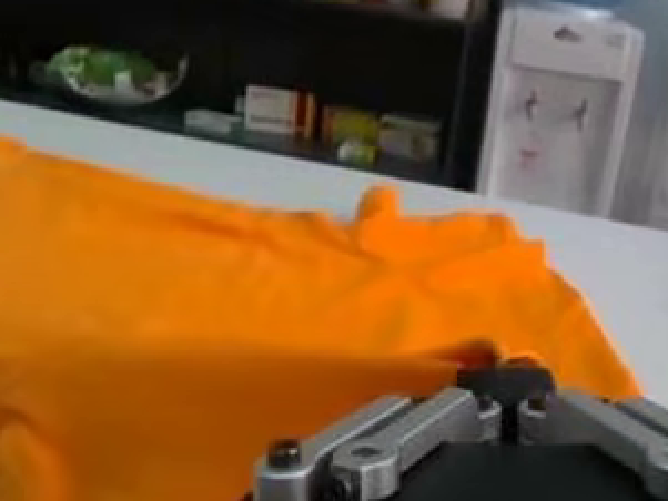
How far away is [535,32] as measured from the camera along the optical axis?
1.406m

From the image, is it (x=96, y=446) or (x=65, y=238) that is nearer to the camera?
(x=96, y=446)

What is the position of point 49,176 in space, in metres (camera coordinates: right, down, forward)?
(-0.206, -0.056, 0.579)

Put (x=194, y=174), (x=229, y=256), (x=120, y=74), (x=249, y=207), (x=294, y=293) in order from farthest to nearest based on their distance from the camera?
(x=120, y=74) > (x=194, y=174) > (x=249, y=207) > (x=229, y=256) > (x=294, y=293)

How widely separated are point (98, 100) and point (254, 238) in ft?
5.342

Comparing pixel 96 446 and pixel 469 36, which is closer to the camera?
pixel 96 446

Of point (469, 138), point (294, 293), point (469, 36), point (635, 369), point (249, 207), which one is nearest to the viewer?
point (635, 369)

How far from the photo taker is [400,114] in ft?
6.350

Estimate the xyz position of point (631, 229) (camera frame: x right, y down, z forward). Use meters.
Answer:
(0.251, -0.017, 0.583)

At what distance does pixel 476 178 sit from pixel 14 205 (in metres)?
1.292

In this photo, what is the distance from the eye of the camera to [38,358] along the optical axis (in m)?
0.356

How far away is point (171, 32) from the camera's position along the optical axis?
2104 millimetres

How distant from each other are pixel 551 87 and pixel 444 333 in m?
1.177

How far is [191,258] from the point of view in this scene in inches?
19.12

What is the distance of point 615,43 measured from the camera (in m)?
1.368

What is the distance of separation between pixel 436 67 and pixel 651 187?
63.9 cm

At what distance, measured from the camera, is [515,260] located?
19.32 inches

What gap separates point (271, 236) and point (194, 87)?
1.726m

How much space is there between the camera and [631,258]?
529mm

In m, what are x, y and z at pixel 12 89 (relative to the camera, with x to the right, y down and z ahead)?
(-0.834, -0.429, 2.066)

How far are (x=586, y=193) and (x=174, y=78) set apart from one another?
119.1 centimetres

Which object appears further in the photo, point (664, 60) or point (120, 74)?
point (120, 74)

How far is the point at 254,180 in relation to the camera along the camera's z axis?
2.058ft
